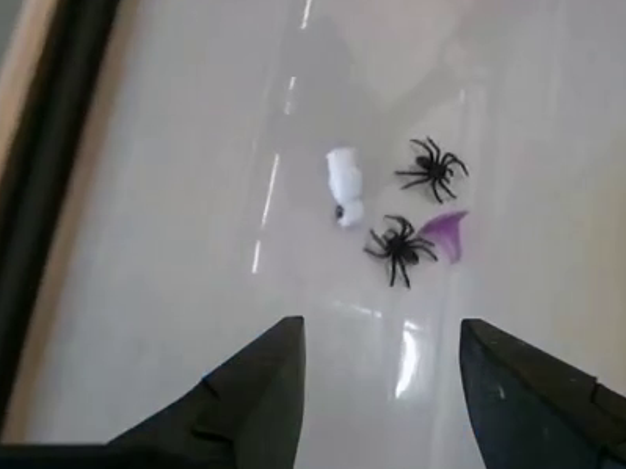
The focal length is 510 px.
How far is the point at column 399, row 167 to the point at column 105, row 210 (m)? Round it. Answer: approx. 0.14 m
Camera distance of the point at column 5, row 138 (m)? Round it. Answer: approx. 0.22 m
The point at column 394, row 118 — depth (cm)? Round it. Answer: approx. 25 cm
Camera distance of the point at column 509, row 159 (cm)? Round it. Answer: approx. 25 cm
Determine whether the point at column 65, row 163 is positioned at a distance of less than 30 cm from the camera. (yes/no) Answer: yes
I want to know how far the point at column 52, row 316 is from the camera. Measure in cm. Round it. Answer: approx. 21 cm
